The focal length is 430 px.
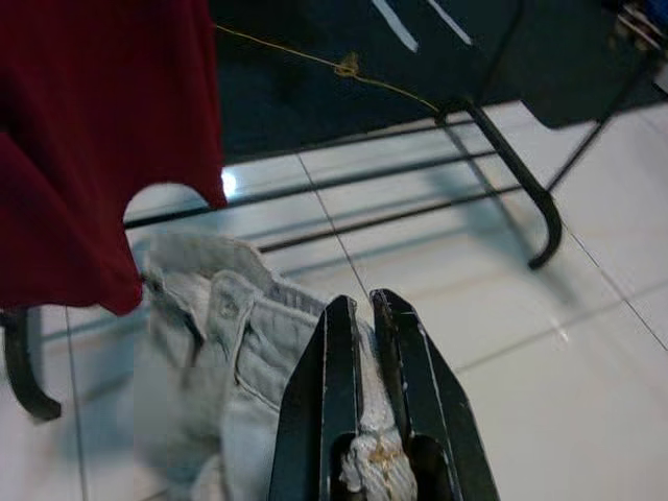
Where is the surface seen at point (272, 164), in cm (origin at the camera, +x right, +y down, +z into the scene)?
(-15.0, -19.4, 98.7)

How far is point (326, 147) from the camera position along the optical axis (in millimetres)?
1036

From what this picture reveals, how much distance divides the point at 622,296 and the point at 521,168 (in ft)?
1.191

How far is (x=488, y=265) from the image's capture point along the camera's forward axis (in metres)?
0.906

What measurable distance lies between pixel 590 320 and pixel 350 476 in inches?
38.17

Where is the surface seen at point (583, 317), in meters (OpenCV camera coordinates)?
(0.515, 0.147, 0.873)

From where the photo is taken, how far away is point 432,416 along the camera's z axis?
0.224ft

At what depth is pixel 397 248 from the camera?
0.897 m

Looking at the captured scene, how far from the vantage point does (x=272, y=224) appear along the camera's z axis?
895mm

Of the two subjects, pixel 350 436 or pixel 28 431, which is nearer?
pixel 350 436

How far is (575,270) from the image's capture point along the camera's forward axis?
934 millimetres

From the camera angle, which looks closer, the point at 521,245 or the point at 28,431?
the point at 28,431

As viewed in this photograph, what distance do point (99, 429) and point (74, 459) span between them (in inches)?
1.94

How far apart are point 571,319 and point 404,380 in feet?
3.056

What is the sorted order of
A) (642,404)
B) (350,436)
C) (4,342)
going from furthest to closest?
(642,404)
(4,342)
(350,436)

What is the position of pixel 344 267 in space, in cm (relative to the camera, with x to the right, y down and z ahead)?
(1.6, 4.1, 85.7)

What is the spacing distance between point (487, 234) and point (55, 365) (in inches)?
34.68

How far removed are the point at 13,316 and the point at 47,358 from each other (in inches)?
5.14

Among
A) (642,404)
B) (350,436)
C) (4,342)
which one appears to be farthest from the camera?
(642,404)

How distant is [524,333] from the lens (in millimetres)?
834

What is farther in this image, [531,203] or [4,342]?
[531,203]

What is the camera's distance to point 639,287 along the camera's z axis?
93.4cm

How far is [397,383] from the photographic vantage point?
2.91 inches
